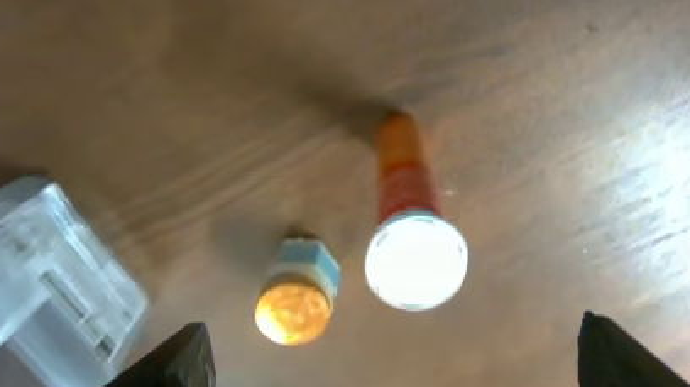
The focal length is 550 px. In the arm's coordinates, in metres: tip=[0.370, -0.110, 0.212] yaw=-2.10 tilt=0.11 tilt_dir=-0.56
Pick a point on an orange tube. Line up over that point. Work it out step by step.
Orange tube: at (411, 212)
Going straight down, the gripper lands at: (375, 90)
Offset right in the picture: about 0.012 m
Offset up in the picture: about -0.015 m
Picture right, in the arm's axes = (cos(yaw), sin(yaw)) = (cos(-2.10), sin(-2.10)) = (-0.505, -0.863)
Picture up, in the arm's axes = (-sin(yaw), cos(yaw)) = (0.863, -0.505)
Move = offset right * picture right + offset up * picture up = 0.012 * (-0.505, -0.863) + (-0.015) * (0.863, -0.505) = (-0.019, -0.003) m
New position = tip + move = (0.370, -0.110) + (-0.019, -0.003) = (0.351, -0.113) m
Length of the move = sqrt((-0.019)^2 + (-0.003)^2) = 0.019 m
Already lined up (within 0.02 m)? 0.019 < 0.02, so yes
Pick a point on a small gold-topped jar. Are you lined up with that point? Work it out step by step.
Small gold-topped jar: at (296, 293)
Going straight down, the gripper lands at: (375, 90)
Offset right in the picture: about -0.042 m
Offset up in the picture: about -0.097 m
Picture right, in the arm's axes = (cos(yaw), sin(yaw)) = (cos(-2.10), sin(-2.10)) = (-0.505, -0.863)
Picture up, in the arm's axes = (-sin(yaw), cos(yaw)) = (0.863, -0.505)
Move = offset right * picture right + offset up * picture up = -0.042 * (-0.505, -0.863) + (-0.097) * (0.863, -0.505) = (-0.063, 0.085) m
New position = tip + move = (0.370, -0.110) + (-0.063, 0.085) = (0.307, -0.025) m
Length of the move = sqrt((-0.063)^2 + 0.085^2) = 0.106 m
Lined up (within 0.02 m)? 0.106 >= 0.02, so no
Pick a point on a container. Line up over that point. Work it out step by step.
Container: at (93, 293)
Going straight down, the gripper lands at: (375, 90)
Offset right in the picture: about -0.152 m
Offset up in the picture: about -0.102 m
Picture right, in the arm's axes = (cos(yaw), sin(yaw)) = (cos(-2.10), sin(-2.10)) = (-0.505, -0.863)
Picture up, in the arm's axes = (-sin(yaw), cos(yaw)) = (0.863, -0.505)
Move = offset right * picture right + offset up * picture up = -0.152 * (-0.505, -0.863) + (-0.102) * (0.863, -0.505) = (-0.011, 0.183) m
New position = tip + move = (0.370, -0.110) + (-0.011, 0.183) = (0.359, 0.073) m
Length of the move = sqrt((-0.011)^2 + 0.183^2) = 0.183 m
Already lined up (within 0.02 m)? 0.183 >= 0.02, so no
